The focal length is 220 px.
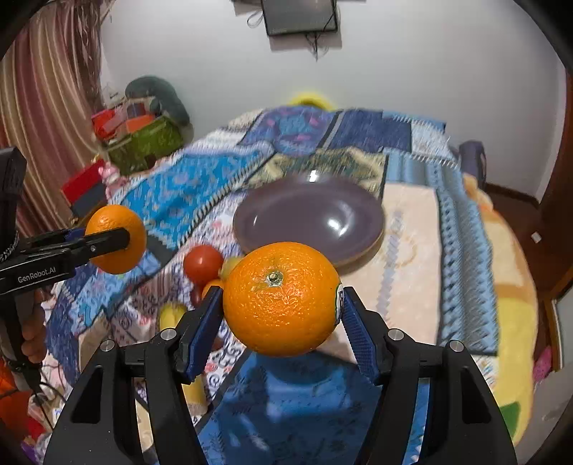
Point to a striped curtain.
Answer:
(46, 107)

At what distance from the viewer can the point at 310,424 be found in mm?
125

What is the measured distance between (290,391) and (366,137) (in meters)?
0.50

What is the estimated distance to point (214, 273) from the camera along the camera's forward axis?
225 millimetres

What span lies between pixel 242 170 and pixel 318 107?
1.05 metres

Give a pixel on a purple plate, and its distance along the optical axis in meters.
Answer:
(308, 215), 0.296 meters

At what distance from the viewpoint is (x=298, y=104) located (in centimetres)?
117.8

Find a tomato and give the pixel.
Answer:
(202, 263)

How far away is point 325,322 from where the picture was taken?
0.09 metres

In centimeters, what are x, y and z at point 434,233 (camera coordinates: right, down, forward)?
(20.4, -0.5, 24.2)

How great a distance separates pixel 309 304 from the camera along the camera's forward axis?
9.2cm

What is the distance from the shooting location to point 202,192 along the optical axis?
38.3cm

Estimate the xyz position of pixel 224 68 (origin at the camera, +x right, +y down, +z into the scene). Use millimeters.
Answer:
(-359, -1091, 1094)

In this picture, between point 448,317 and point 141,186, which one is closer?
point 448,317

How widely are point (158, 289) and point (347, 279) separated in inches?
9.01

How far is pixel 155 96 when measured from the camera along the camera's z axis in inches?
44.98

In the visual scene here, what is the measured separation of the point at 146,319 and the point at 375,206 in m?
0.32

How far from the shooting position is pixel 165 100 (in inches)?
46.80

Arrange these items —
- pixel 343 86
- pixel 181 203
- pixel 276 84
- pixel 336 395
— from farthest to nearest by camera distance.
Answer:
pixel 276 84 > pixel 343 86 > pixel 181 203 > pixel 336 395

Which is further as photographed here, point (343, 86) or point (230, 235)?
point (343, 86)
